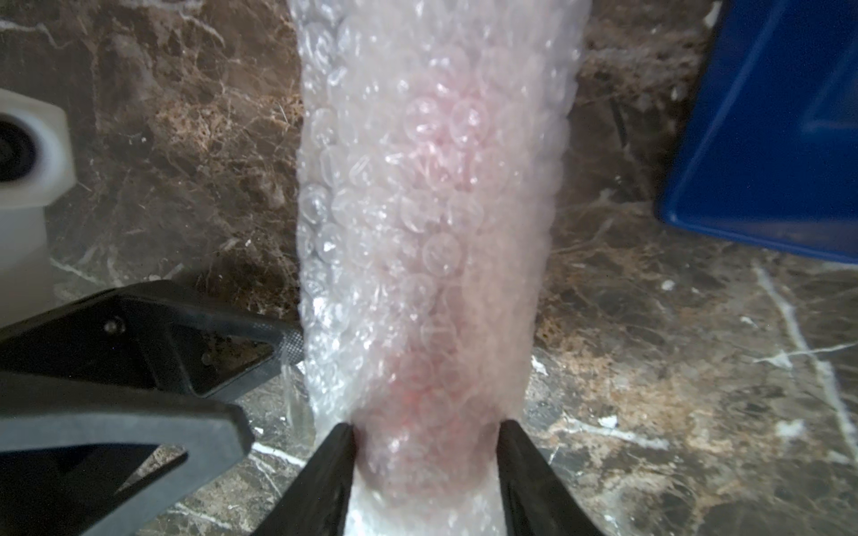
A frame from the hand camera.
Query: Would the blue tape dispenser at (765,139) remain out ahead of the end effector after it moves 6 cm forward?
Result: no
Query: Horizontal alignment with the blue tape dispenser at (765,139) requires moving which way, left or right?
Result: My answer: right.
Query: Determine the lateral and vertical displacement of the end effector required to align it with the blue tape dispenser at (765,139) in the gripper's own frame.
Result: Move the gripper 9.0 cm to the right and 8.0 cm up.
